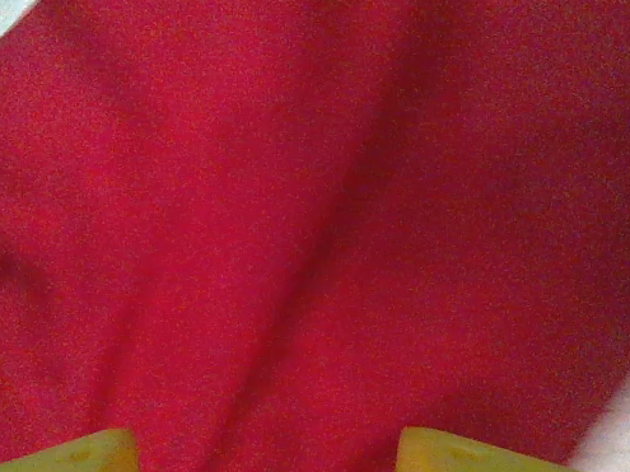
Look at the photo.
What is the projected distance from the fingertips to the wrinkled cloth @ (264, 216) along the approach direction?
5.6 inches
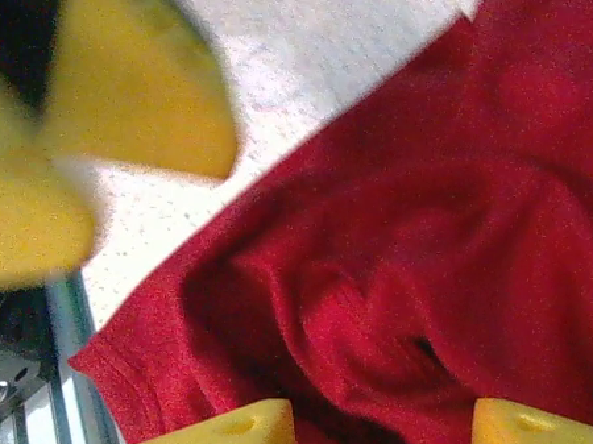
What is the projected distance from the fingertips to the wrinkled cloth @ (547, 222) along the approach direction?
3.4 inches
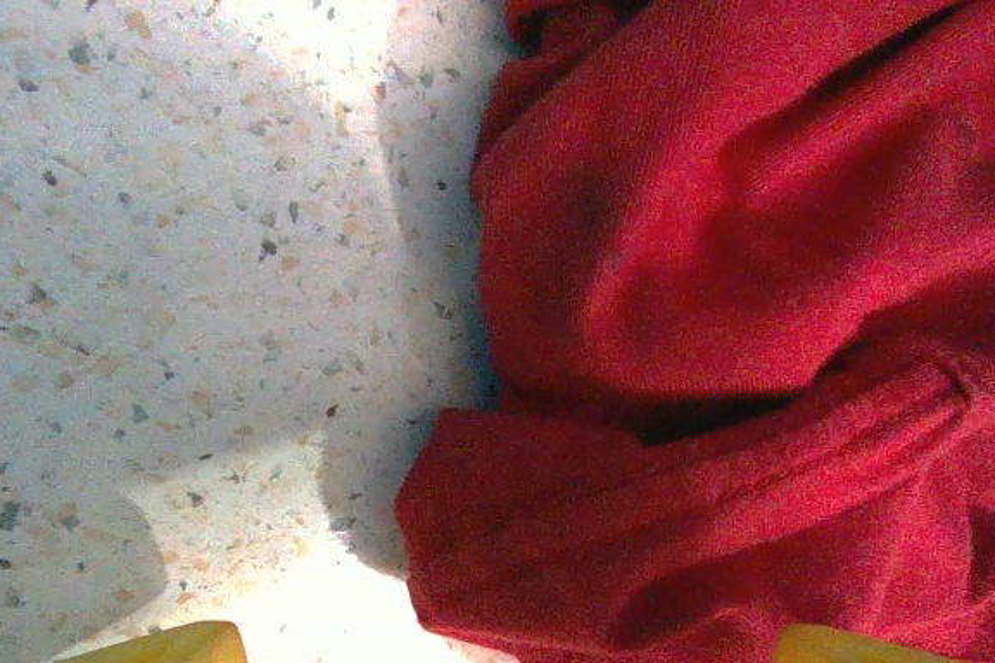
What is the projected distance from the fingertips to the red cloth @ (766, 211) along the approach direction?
2.0 inches
